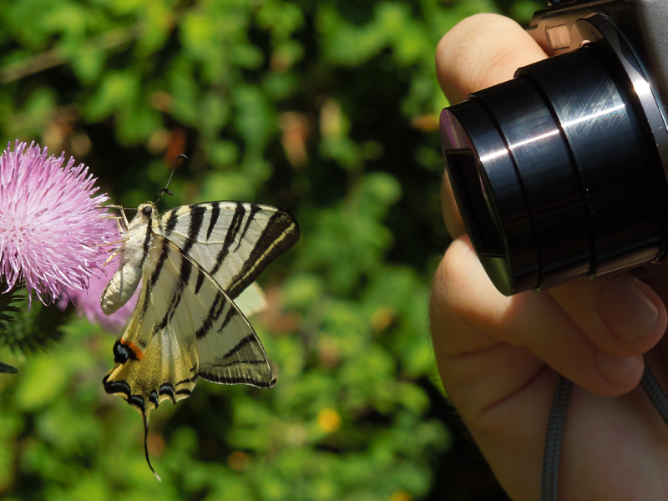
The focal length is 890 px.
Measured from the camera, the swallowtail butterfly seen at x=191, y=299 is 18.3 centimetres away.
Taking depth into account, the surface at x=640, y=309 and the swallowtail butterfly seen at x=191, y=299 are 8.9 centimetres apart.
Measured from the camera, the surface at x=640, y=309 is 17.0 centimetres away.
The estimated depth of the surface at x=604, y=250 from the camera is 14.9 centimetres.
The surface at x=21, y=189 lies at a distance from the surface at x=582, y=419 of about 13.1 centimetres.
